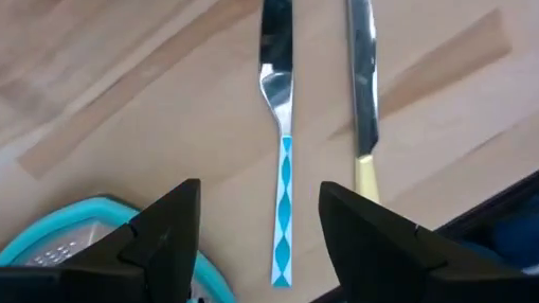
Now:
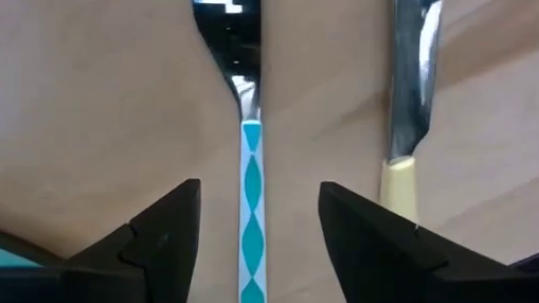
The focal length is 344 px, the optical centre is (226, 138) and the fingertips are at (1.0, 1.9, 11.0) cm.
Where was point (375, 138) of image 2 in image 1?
[350, 144]
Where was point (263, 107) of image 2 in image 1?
[292, 128]
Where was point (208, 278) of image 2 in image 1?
[252, 235]
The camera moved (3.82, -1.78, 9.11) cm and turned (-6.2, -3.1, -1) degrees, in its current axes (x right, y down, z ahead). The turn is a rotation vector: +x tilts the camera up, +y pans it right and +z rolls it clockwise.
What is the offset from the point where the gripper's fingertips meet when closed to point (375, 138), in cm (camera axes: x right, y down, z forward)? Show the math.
Same point in image 1: (350, 144)
Lens distortion: small
Corrected for the turn = (350, 144) rotated by (6.2, 3.1, 1) degrees = (372, 109)
Parallax in y = 109 - 138 = -29 px
Pixels from centre = 109 - 138 = -29 px
Depth = (focal length · move down - pixels from centre · move ahead) / parallax = (344 · (-1.78) - (-29) · 9.11) / (-29) = (-612.32 - (-264.19)) / (-29) = -348.13 / (-29) = 12.0 cm
Right of the camera = (x - centre x) · depth / focal length = (375 - 226) · 12.0 / 344 = 5.2 cm
Down from the camera = (y - centre y) · depth / focal length = (138 - 138) · 12.0 / 344 = 0.0 cm
From the fingertips = (right, down, depth) - fingertips = (5.2, 0.0, 12.0) - (1.0, 1.9, 11.0) = (4.2, -1.9, 1.0) cm
Between the fingers? no
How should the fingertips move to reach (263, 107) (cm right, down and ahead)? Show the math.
Same point in image 1: (292, 128)
Lens distortion: small
Corrected for the turn = (292, 128) rotated by (6.2, 3.1, 1) degrees = (313, 91)
Parallax in x = 313 - 263 = 50 px
Pixels from centre = 313 - 226 = 87 px
Depth = (focal length · move right - pixels from centre · move ahead) / parallax = (344 · 3.82 - 87 · 9.11) / 50 = (1314.08 - 792.57) / 50 = 521.51 / 50 = 10.4 cm
Right of the camera = (x - centre x) · depth / focal length = (263 - 226) · 10.4 / 344 = 1.1 cm
Down from the camera = (y - centre y) · depth / focal length = (107 - 138) · 10.4 / 344 = -0.9 cm
From the fingertips = (right, down, depth) - fingertips = (1.1, -0.9, 10.4) - (1.0, 1.9, 11.0) = (0.1, -2.8, -0.6) cm
Between the fingers? no
